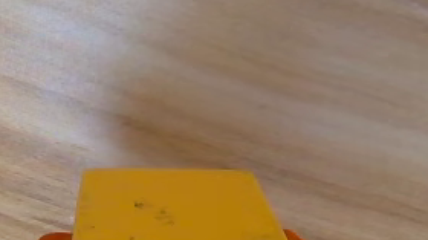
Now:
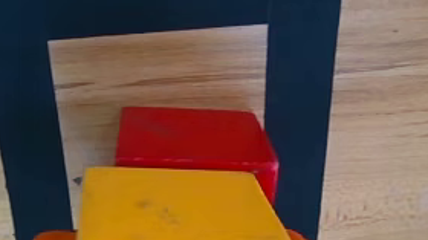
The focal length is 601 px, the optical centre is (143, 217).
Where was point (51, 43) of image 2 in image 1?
out of view
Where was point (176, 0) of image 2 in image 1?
out of view
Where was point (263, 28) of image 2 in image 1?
out of view
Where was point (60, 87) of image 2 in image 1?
out of view
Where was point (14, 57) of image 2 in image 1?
out of view
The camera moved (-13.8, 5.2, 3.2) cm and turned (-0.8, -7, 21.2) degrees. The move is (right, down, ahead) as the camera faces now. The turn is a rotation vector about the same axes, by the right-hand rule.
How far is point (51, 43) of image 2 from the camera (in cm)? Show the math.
In image 1: out of view, so can't triangulate
Depth: about 17.0 cm
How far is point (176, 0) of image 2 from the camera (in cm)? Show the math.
In image 1: out of view, so can't triangulate
Depth: about 16.4 cm
